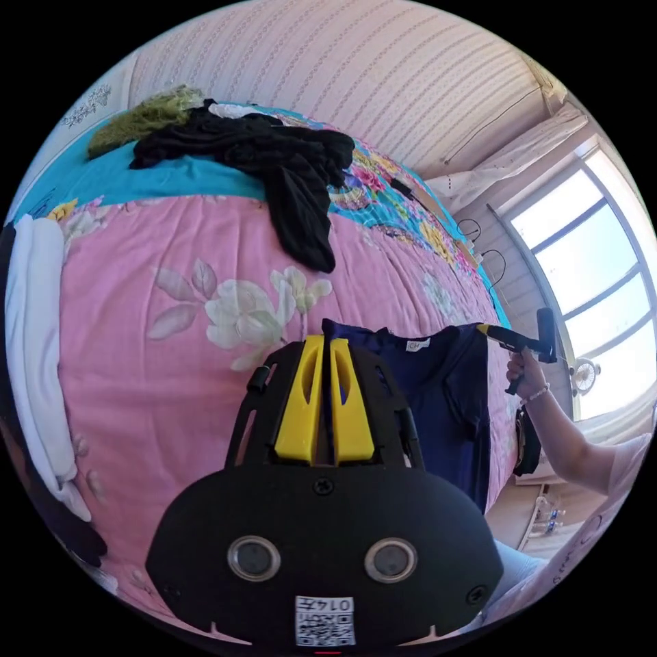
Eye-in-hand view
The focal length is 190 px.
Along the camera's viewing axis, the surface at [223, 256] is 21.1cm out.
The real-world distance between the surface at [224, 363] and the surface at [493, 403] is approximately 70.9cm.
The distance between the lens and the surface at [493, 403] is 45.6cm.
